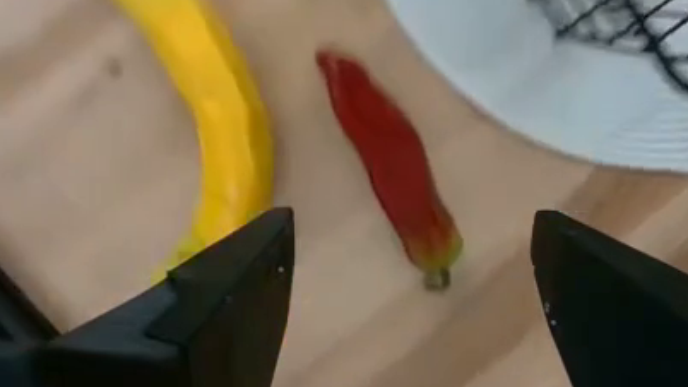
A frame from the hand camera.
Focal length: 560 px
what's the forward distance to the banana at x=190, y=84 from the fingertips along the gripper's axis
About 16.2 cm along the axis.
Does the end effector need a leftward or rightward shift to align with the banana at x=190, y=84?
Easy: left.
